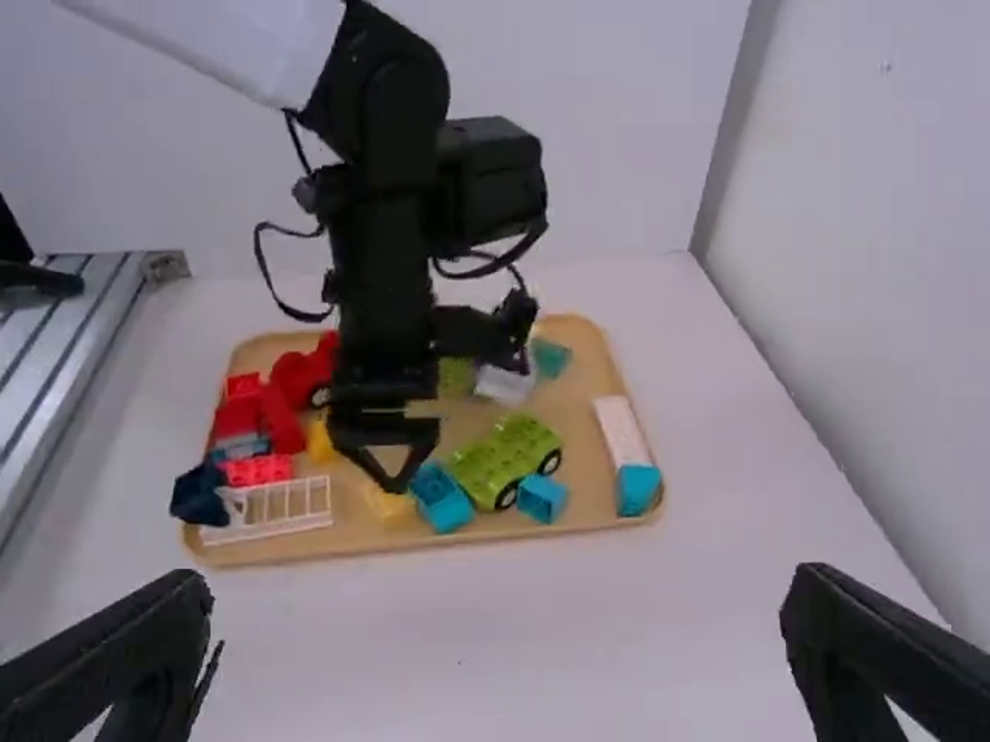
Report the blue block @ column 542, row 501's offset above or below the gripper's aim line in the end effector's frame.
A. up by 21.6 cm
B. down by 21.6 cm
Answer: B
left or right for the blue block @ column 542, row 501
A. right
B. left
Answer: A
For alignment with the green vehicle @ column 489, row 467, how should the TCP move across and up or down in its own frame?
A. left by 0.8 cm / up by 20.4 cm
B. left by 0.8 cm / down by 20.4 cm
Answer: B
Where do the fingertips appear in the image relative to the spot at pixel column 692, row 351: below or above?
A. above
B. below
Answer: B
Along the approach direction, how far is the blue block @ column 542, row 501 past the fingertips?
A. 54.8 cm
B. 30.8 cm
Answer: B
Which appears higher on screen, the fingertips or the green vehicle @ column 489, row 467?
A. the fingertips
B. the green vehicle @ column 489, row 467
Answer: B
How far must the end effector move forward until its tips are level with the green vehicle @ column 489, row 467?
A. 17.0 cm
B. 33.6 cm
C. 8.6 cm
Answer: B
